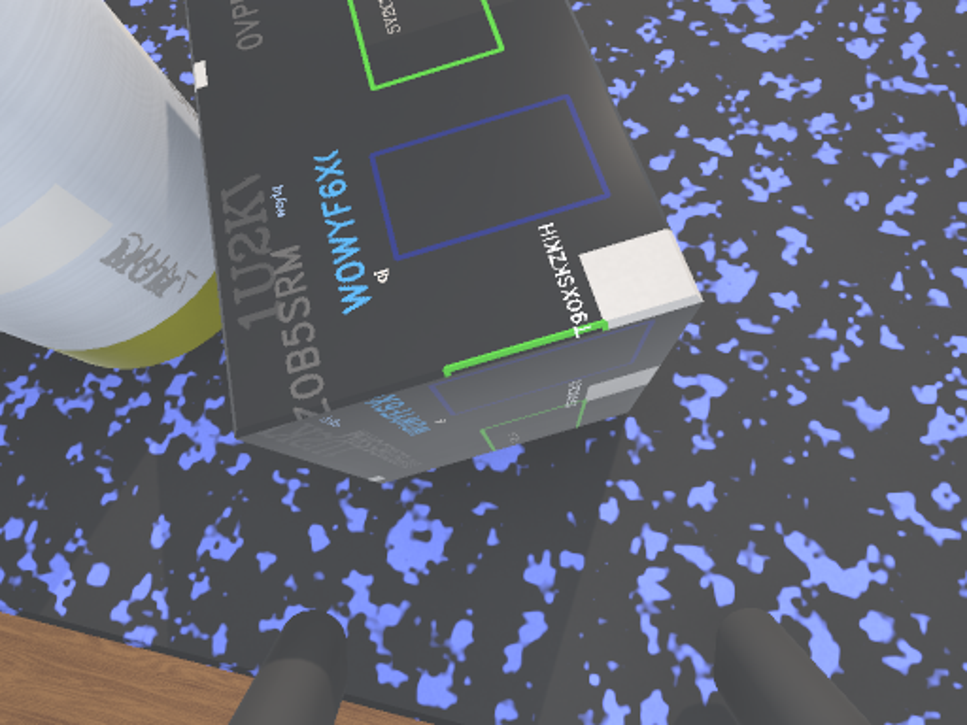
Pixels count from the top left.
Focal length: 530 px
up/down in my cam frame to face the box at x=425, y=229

up

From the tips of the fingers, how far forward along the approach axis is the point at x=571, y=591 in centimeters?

1.7

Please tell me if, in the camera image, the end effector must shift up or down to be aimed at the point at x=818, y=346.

up

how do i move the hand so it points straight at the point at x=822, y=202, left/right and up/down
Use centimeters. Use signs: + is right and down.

(7.5, -8.3)

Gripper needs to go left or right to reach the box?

left

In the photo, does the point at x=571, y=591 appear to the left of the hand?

no

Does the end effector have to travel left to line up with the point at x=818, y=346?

no

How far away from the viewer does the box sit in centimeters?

6.8

